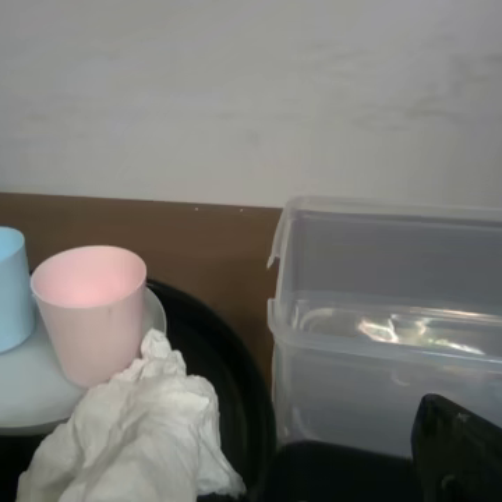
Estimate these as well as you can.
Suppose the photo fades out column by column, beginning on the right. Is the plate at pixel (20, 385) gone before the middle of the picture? No
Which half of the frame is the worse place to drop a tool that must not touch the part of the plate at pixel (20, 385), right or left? Left
